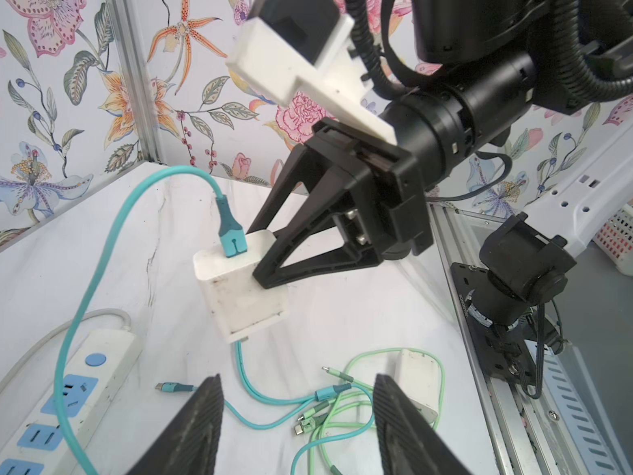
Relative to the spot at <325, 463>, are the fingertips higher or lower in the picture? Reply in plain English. In the picture, the fingertips appear higher than the spot at <325, 463>.
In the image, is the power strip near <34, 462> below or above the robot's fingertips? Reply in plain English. The power strip near <34, 462> appears below the robot's fingertips in the image.
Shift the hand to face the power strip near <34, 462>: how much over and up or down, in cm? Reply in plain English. For the TCP to aim directly at the power strip near <34, 462>, the required in-plane correction is 21.3 cm to the left and 16.2 cm down.
